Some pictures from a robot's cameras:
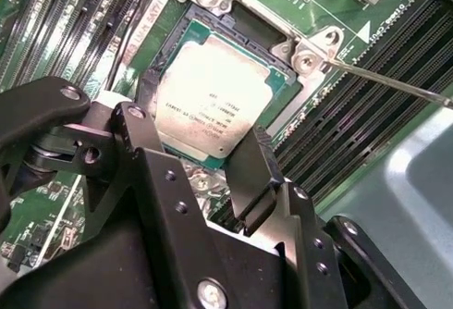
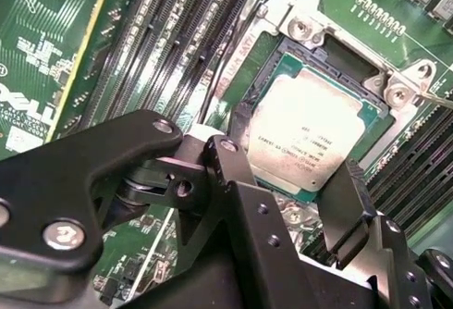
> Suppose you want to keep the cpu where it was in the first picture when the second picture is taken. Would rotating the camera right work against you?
no
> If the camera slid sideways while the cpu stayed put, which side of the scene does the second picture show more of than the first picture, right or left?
left
